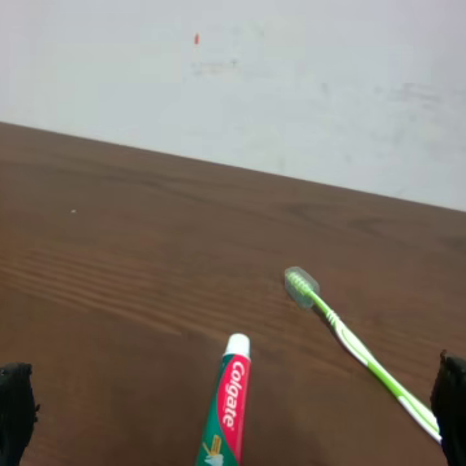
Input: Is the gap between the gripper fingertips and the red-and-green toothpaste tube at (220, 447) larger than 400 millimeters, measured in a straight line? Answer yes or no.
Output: No
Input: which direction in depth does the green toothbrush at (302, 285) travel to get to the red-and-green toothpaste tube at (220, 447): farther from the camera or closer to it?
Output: Closer
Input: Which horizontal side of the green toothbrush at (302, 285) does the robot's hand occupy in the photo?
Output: Left
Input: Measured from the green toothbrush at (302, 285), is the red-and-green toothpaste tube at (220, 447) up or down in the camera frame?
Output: Down
